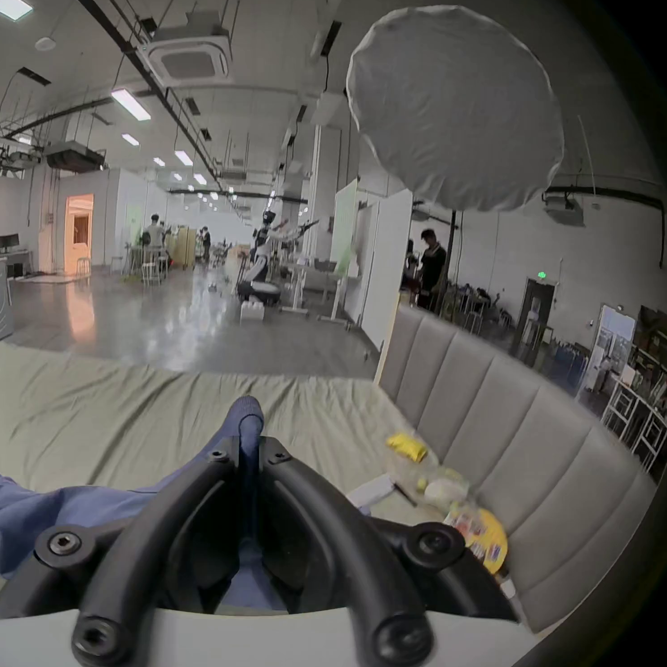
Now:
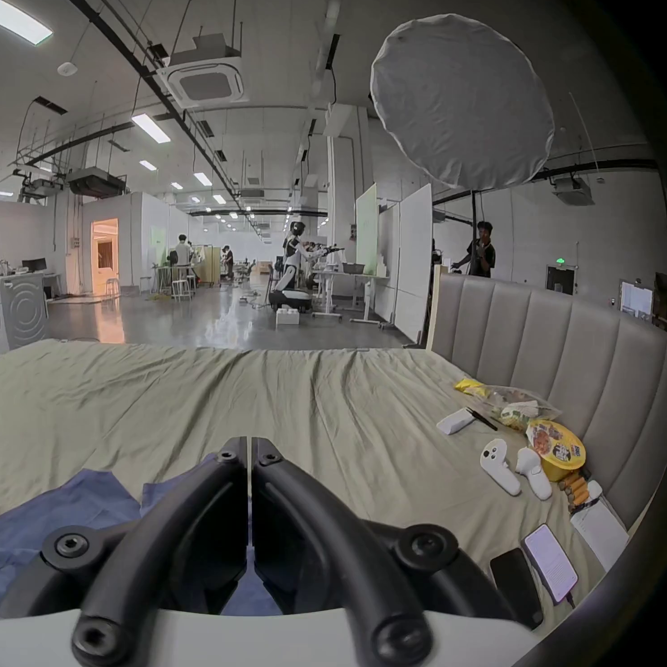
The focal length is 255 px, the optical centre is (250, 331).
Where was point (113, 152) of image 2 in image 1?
[95, 125]
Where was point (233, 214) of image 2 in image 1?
[214, 195]
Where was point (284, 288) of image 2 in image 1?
[253, 279]
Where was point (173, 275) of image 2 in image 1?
[144, 257]
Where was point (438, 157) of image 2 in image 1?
[417, 169]
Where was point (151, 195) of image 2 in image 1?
[130, 172]
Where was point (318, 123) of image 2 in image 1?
[308, 110]
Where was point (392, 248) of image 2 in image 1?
[367, 247]
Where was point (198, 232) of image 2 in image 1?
[177, 210]
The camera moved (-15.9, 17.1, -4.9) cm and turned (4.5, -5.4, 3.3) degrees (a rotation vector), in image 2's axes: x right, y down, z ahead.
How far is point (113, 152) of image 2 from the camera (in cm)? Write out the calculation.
Same point in image 1: (95, 125)
Lens distortion: too large to triangulate
Depth by eye ≈ 527.9 cm
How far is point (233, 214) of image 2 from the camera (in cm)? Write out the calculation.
Same point in image 1: (214, 195)
Lens distortion: too large to triangulate
Depth by eye ≈ 697.2 cm
